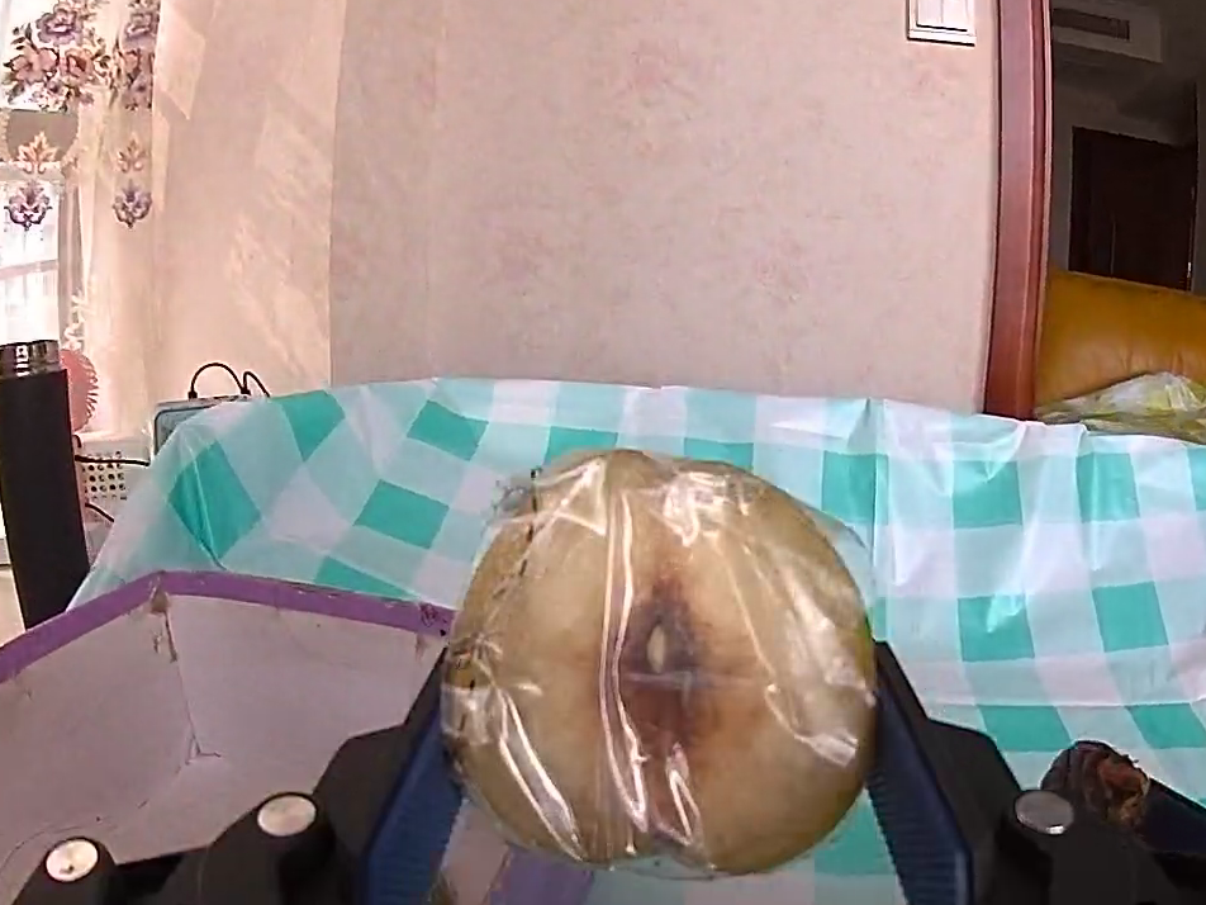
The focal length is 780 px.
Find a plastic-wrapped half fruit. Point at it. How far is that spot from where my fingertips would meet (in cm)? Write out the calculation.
Where the fingertips would meet: at (668, 672), depth ≈ 13.1 cm
Plastic-wrapped half fruit: at (661, 677), depth ≈ 9.8 cm
Ahead = object depth − fingertip depth = 9.8 − 13.1 = -3.3 cm
Right of the fingertips ≈ -0.1 cm
Down from the fingertips ≈ -0.8 cm
Distance = √(ahead² + right² + down²) = √((-3.3)² + (-0.1)² + (-0.8)²) = 3.4 cm
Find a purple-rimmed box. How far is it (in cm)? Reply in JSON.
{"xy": [134, 723], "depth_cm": 32.5}
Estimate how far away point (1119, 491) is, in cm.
57.4
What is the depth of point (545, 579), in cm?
10.2
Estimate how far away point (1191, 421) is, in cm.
126.4
